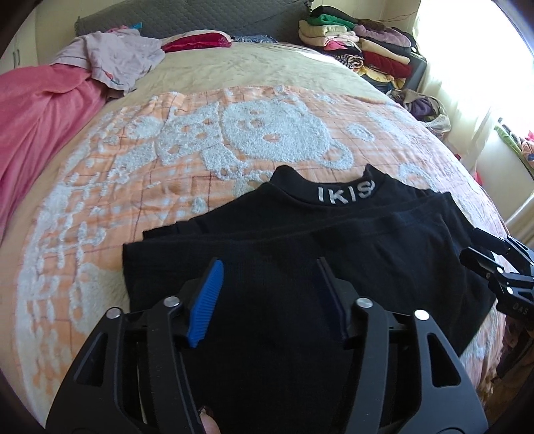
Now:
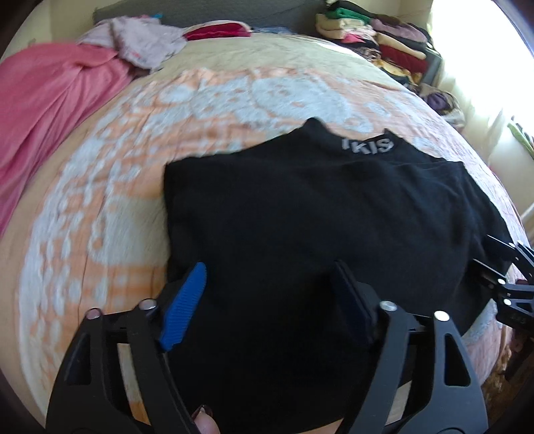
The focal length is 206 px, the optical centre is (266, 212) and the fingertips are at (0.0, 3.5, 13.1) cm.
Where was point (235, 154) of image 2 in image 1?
[198, 220]
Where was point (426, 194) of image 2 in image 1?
[407, 248]
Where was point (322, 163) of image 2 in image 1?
[294, 226]
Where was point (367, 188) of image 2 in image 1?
[341, 259]
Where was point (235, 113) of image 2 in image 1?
[202, 154]
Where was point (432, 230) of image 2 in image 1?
[412, 296]
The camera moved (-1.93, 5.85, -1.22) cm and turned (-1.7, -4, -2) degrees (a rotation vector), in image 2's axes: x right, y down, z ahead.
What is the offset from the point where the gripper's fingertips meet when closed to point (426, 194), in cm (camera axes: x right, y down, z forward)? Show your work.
Match in image 1: (407, 248)
Lens distortion: too large to triangulate
Depth ~ 17.5 cm
Right of the camera ~ 17.5 cm
Down from the camera ~ -2.0 cm
Offset = (right, down, depth) - fingertips = (17.5, -2.0, 17.5) - (0.0, 3.5, 13.1) = (17.5, -5.5, 4.4) cm
Is that point where the fingertips would close? no
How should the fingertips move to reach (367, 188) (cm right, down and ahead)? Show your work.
Match in image 1: (341, 259)
Lens distortion: too large to triangulate
Depth ~ 16.7 cm
Right of the camera ~ 9.0 cm
Down from the camera ~ -2.2 cm
Offset = (right, down, depth) - fingertips = (9.0, -2.2, 16.7) - (0.0, 3.5, 13.1) = (9.0, -5.7, 3.6) cm
Is that point where the fingertips would close? no
